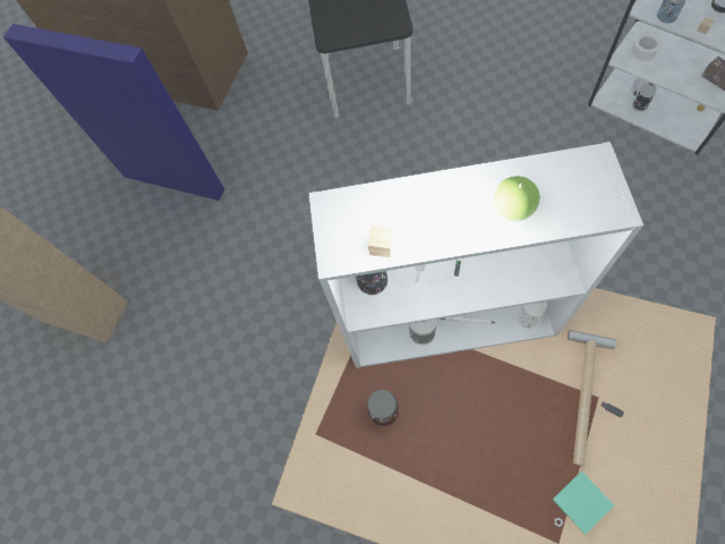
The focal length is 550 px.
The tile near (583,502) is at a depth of 1.23 m.
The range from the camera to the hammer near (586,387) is 1.32 m.
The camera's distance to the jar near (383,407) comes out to 1.27 m.
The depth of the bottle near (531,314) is 1.31 m.
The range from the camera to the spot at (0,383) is 2.44 m.
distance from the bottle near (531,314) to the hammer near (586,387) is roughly 0.22 m
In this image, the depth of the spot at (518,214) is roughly 0.85 m.
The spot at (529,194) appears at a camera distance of 0.84 m.
